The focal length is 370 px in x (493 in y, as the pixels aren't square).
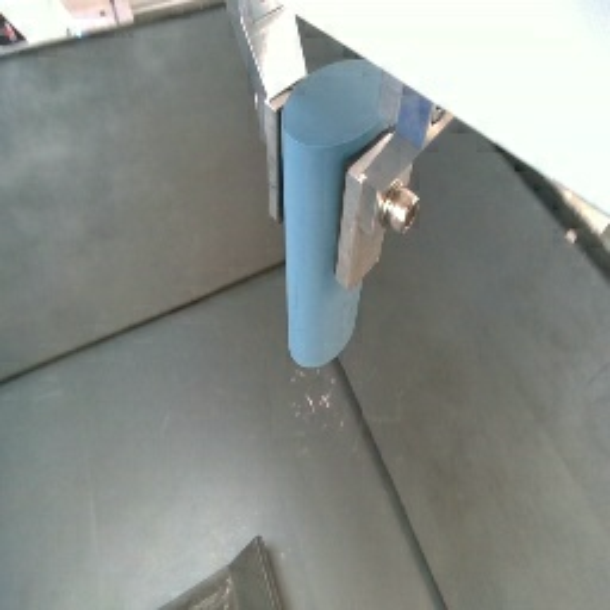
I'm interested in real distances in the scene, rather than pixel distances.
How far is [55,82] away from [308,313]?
33.0 cm

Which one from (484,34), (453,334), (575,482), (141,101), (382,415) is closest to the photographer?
(484,34)

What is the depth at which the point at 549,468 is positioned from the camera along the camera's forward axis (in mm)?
258

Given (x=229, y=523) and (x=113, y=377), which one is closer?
(x=229, y=523)

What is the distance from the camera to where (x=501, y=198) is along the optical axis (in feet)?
0.983

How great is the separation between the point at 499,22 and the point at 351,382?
0.317 meters

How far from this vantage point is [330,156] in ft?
0.375

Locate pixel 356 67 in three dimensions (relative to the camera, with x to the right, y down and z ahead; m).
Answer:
(0.021, -0.064, 0.133)

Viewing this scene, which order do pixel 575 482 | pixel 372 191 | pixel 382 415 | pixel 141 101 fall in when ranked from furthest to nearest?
1. pixel 141 101
2. pixel 382 415
3. pixel 575 482
4. pixel 372 191

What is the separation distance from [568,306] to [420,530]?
0.562ft

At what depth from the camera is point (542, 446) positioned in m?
0.262

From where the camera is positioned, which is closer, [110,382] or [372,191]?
[372,191]

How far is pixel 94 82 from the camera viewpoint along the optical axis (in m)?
0.350

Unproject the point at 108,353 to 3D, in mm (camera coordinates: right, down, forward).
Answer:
(-198, 36, 388)

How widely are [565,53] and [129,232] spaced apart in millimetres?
388

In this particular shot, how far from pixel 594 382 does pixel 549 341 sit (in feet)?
0.106

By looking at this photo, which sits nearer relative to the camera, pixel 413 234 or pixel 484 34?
pixel 484 34

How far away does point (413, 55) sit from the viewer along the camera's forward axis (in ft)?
0.242

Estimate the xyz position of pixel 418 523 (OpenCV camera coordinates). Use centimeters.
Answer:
(10.0, 13.4, 30.8)

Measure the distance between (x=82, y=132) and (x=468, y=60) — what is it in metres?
0.383

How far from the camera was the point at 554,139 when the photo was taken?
63mm

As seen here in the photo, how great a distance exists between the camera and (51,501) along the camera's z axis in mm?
325

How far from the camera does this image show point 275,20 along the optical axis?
12.1 cm
